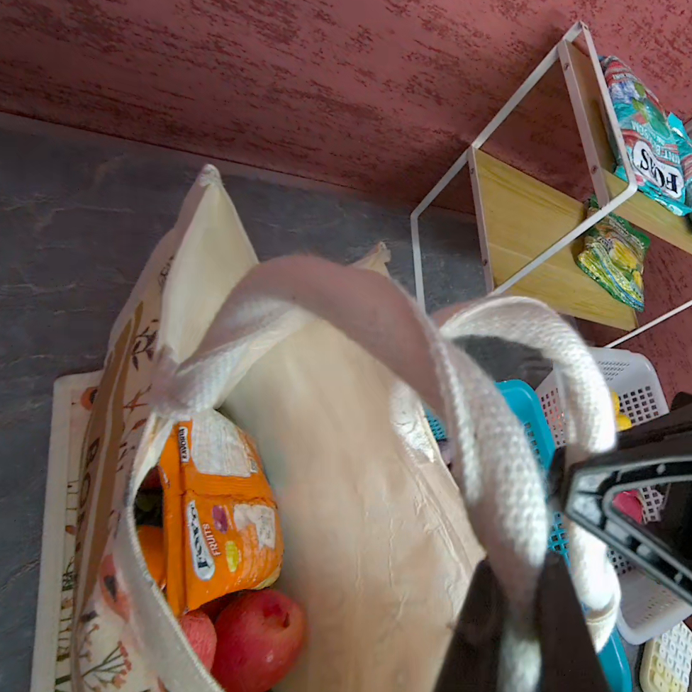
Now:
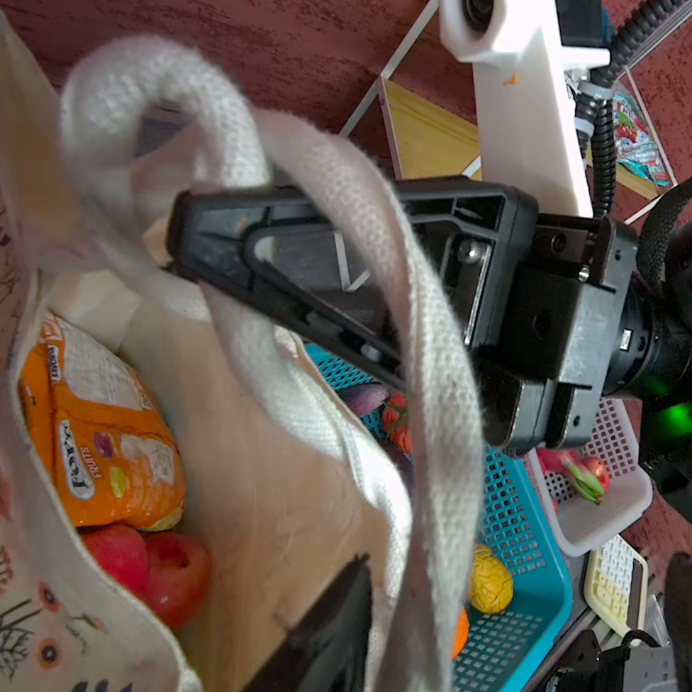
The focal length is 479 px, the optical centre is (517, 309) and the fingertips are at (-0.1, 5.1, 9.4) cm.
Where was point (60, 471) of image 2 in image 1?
[188, 553]
